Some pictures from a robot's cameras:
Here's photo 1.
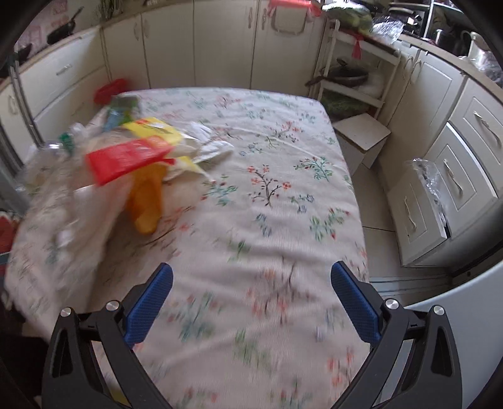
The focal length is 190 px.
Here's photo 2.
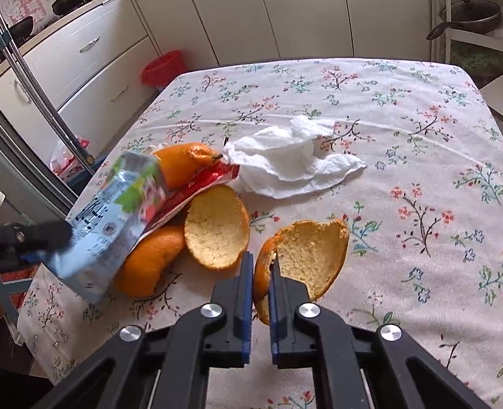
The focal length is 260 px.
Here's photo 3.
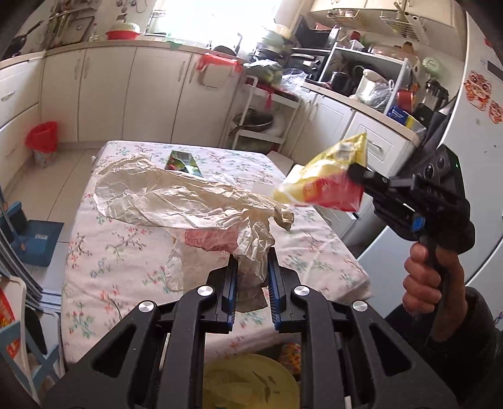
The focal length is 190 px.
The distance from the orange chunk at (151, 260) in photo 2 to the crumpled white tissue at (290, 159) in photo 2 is 13.5 cm.
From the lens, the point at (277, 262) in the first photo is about 16.3 cm away.
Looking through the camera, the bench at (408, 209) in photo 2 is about 16.4 cm away.
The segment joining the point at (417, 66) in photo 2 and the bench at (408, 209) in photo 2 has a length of 24.2 cm.
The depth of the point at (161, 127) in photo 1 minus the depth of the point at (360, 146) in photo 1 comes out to -38.8 cm.
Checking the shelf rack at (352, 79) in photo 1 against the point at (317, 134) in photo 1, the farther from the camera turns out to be the shelf rack at (352, 79) in photo 1.
